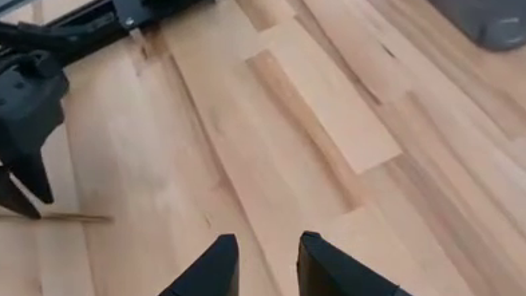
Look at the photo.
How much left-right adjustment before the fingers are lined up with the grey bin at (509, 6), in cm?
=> Right 21.1 centimeters
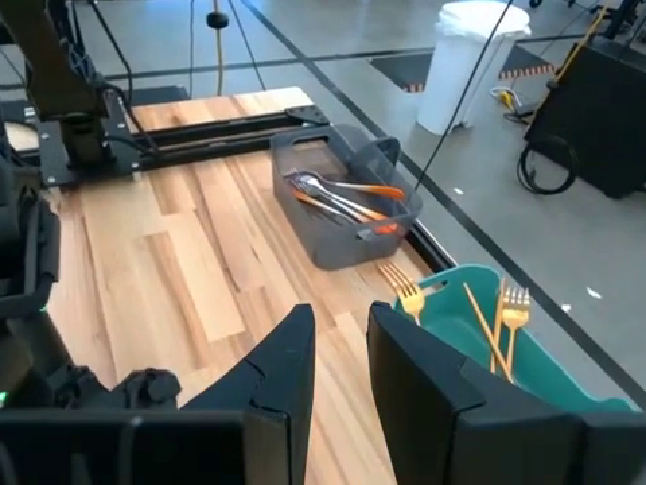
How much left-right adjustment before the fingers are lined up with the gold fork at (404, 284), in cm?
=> Right 8.9 centimeters
